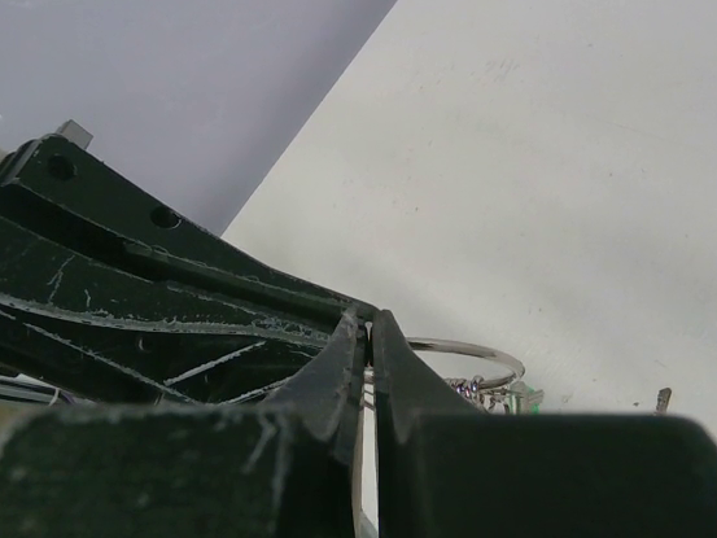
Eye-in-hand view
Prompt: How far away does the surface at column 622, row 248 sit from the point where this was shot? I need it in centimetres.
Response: 43.3 centimetres.

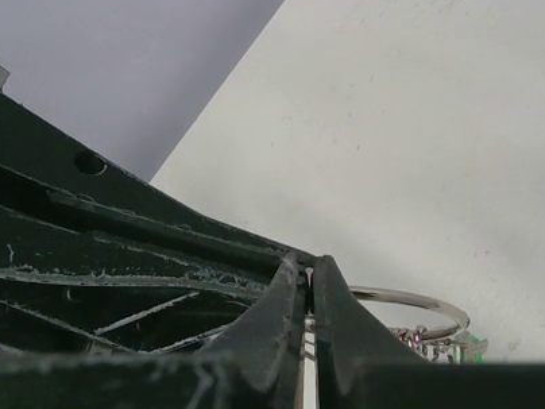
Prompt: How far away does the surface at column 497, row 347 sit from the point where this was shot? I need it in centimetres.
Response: 40.7 centimetres.

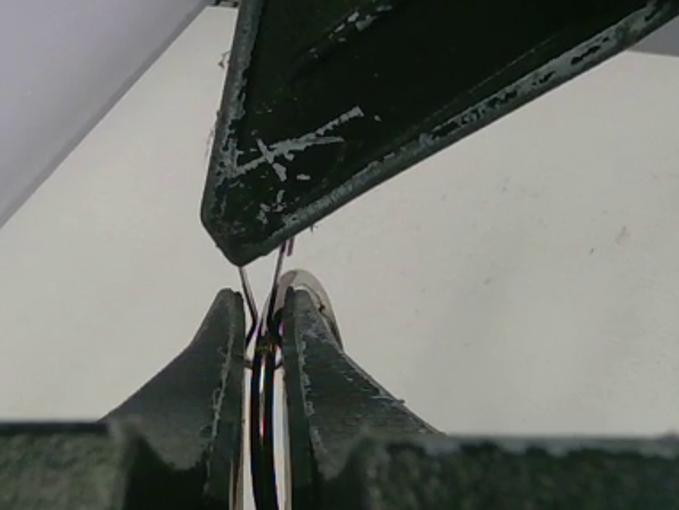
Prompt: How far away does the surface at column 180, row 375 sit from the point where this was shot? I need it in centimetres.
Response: 9.6 centimetres.

